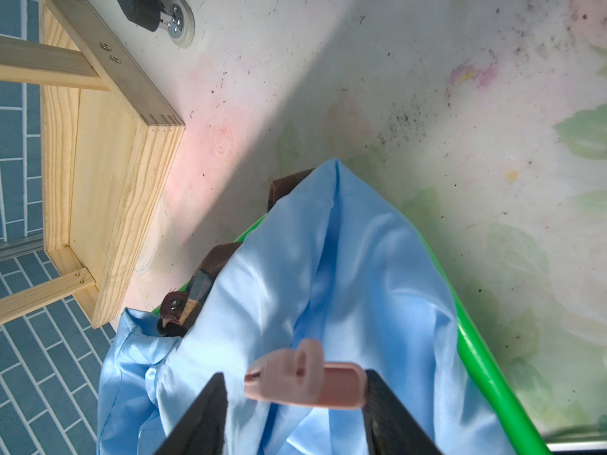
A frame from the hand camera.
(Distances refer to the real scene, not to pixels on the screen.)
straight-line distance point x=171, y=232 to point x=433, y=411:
40.3 cm
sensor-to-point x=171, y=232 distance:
40.6 cm
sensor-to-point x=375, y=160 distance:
22.8 cm
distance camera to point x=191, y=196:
35.8 cm
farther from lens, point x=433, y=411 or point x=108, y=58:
point x=108, y=58
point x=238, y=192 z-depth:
31.3 cm
